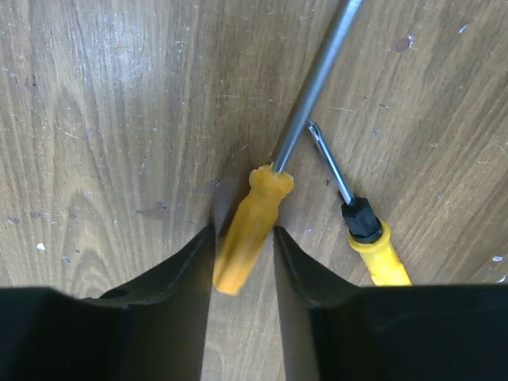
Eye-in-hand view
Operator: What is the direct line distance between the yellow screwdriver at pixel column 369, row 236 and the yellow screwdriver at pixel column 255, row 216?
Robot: 2.0 in
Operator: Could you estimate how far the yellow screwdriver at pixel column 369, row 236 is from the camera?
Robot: 5.4 in
